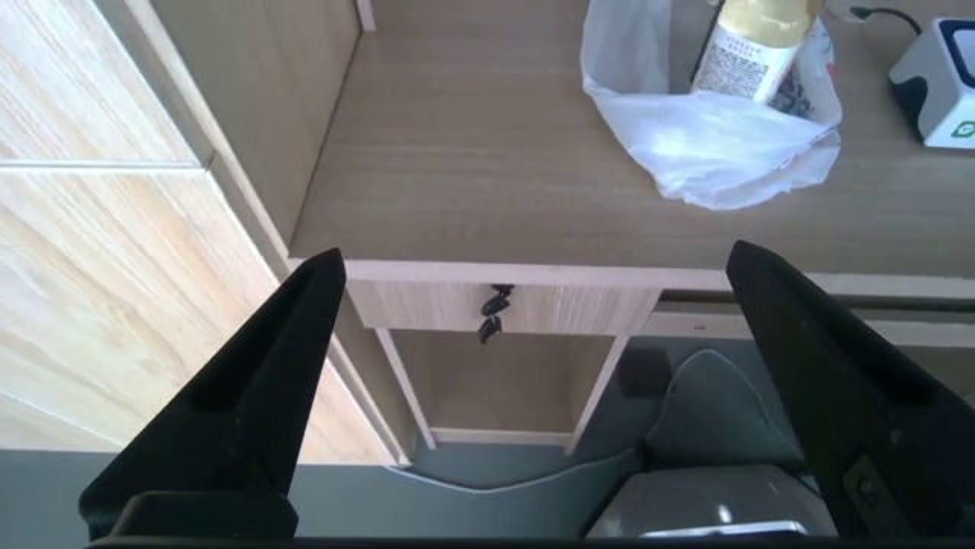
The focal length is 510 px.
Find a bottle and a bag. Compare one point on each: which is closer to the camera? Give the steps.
Bottle: at (759, 31), depth ~ 36.2 cm
Bag: at (728, 151), depth ~ 40.4 cm
Comparison: 36.2 < 40.4
Closer: bottle
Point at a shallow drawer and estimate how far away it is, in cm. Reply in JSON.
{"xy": [398, 305], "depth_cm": 50.3}
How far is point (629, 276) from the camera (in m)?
0.417
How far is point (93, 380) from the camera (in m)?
0.625
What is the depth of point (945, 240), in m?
0.426
